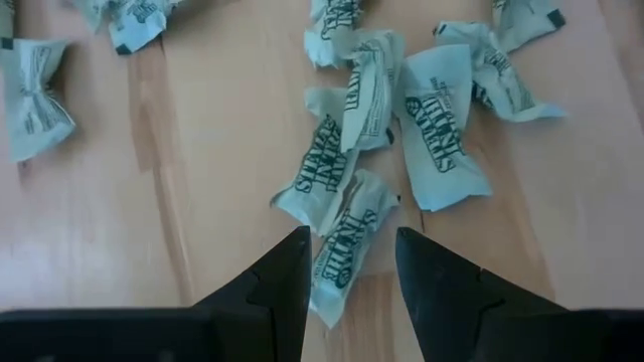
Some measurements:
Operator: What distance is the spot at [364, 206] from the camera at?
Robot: about 12.2 centimetres
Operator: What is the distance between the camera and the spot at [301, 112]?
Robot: about 13.5 centimetres
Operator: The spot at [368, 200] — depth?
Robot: about 12.2 centimetres
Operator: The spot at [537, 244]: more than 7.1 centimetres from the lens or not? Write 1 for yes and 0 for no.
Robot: 1
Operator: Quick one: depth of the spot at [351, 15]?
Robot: about 12.5 centimetres
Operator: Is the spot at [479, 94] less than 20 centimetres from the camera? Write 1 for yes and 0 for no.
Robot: 1
